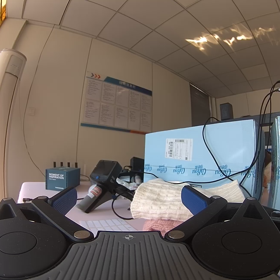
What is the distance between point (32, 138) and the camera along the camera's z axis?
1.549 m

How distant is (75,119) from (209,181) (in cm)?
182.8

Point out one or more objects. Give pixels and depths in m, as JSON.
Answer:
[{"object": "small dark box", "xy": [62, 178], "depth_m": 0.633}]

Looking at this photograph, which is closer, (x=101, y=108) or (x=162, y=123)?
(x=101, y=108)

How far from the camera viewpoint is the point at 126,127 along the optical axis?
7.738 feet

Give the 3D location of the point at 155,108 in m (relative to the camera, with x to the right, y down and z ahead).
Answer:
(0.259, -0.539, 2.734)

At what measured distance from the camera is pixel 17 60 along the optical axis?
105.1 centimetres

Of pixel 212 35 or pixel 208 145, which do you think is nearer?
pixel 208 145

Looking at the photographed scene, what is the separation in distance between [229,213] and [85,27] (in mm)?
2564

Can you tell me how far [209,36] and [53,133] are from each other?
256.9 cm

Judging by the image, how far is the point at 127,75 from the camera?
2.442 metres

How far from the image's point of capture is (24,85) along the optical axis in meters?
1.497

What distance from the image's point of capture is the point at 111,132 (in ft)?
7.252

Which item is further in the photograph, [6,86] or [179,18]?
[179,18]

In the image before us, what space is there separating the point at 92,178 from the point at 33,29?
94.59 inches

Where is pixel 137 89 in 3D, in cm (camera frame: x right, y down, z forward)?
(-4.1, -81.8, 253.7)

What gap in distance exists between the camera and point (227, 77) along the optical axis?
298.5 centimetres

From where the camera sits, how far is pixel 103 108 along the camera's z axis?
2.156 m
